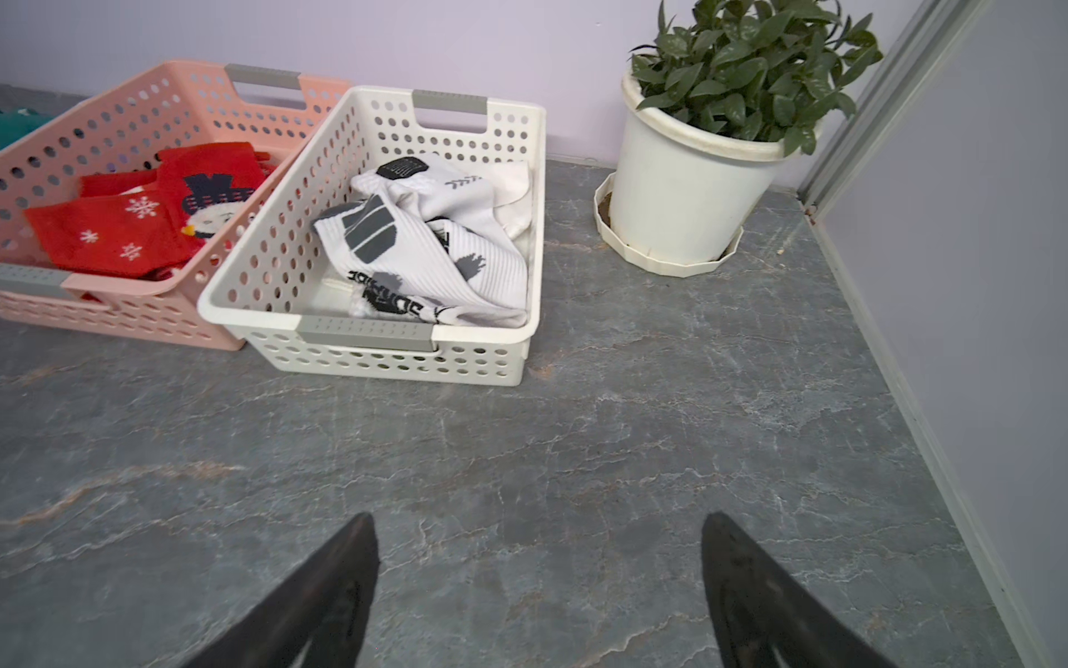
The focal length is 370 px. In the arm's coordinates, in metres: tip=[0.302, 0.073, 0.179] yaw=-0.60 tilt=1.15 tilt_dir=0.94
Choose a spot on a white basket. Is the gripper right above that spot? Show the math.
White basket: pixel (265, 295)
Spot straight below the gripper: (520, 605)
Gap right in the image ≈ -0.198 m
Gap up in the image ≈ 0.169 m
Image right, in the arm's axes = (cos(yaw), sin(yaw)) = (cos(-0.60), sin(-0.60)) = (0.825, -0.565)
Image up, in the arm's axes = (-sin(yaw), cos(yaw)) = (0.565, 0.825)
Move = gap right * image right + gap up * image up = -0.198 * (0.825, -0.565) + 0.169 * (0.565, 0.825) = (-0.068, 0.251) m
Target = tip + move = (0.302, 0.073) + (-0.068, 0.251) = (0.234, 0.324) m
Distance to move = sqrt((-0.068)^2 + 0.251^2) = 0.260 m
Lined up (within 0.02 m)? 0.260 >= 0.02, so no
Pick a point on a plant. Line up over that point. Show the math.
Plant: pixel (751, 73)
Spot straight below the gripper: (520, 605)
Gap right in the image ≈ 0.147 m
Gap up in the image ≈ 0.272 m
Image right, in the arm's axes = (cos(yaw), sin(yaw)) = (cos(-0.60), sin(-0.60)) = (0.825, -0.565)
Image up, in the arm's axes = (-sin(yaw), cos(yaw)) = (0.565, 0.825)
Move = gap right * image right + gap up * image up = 0.147 * (0.825, -0.565) + 0.272 * (0.565, 0.825) = (0.275, 0.141) m
Target = tip + move = (0.302, 0.073) + (0.275, 0.141) = (0.577, 0.214) m
Distance to move = sqrt(0.275^2 + 0.141^2) = 0.309 m
Lined up before the move (within 0.02 m)? 0.309 >= 0.02, so no
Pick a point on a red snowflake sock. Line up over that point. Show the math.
Red snowflake sock: pixel (113, 235)
Spot straight below the gripper: (520, 605)
Gap right in the image ≈ -0.349 m
Gap up in the image ≈ 0.227 m
Image right, in the arm's axes = (cos(yaw), sin(yaw)) = (cos(-0.60), sin(-0.60)) = (0.825, -0.565)
Image up, in the arm's axes = (-sin(yaw), cos(yaw)) = (0.565, 0.825)
Move = gap right * image right + gap up * image up = -0.349 * (0.825, -0.565) + 0.227 * (0.565, 0.825) = (-0.160, 0.384) m
Target = tip + move = (0.302, 0.073) + (-0.160, 0.384) = (0.142, 0.457) m
Distance to move = sqrt((-0.160)^2 + 0.384^2) = 0.416 m
Lined up before the move (within 0.02 m)? 0.416 >= 0.02, so no
